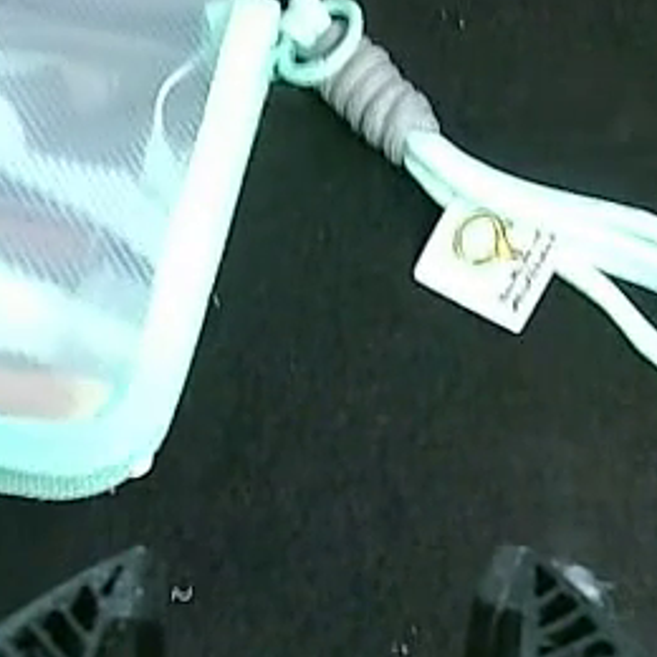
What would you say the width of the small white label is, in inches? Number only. 1.1
